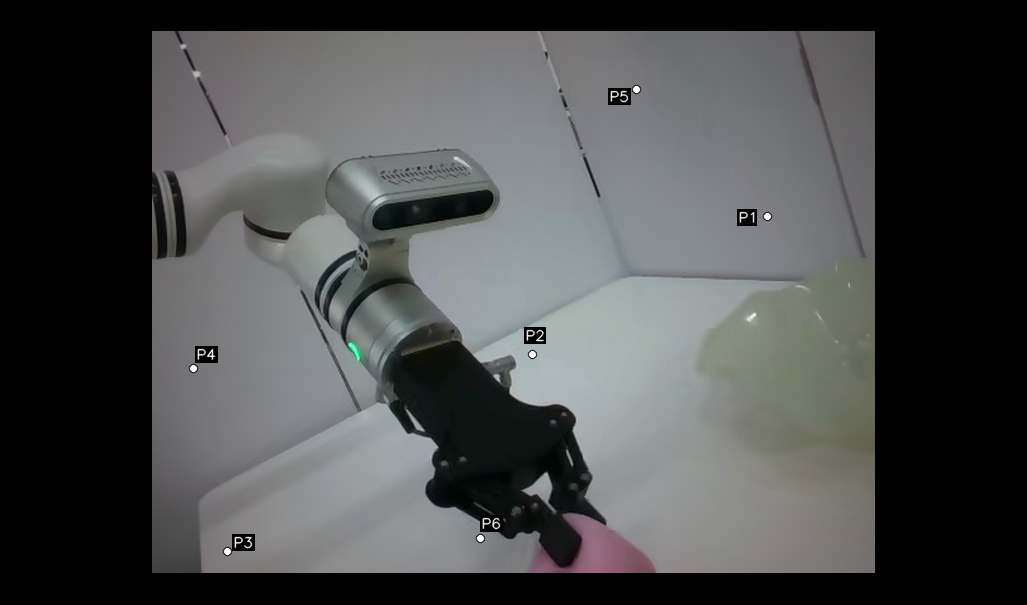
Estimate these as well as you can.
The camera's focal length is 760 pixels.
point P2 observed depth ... 86 centimetres
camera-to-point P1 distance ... 75 centimetres
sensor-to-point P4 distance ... 85 centimetres
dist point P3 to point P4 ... 26 centimetres
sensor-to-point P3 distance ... 66 centimetres
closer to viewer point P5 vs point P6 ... point P6
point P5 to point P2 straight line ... 32 centimetres
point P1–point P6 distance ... 44 centimetres
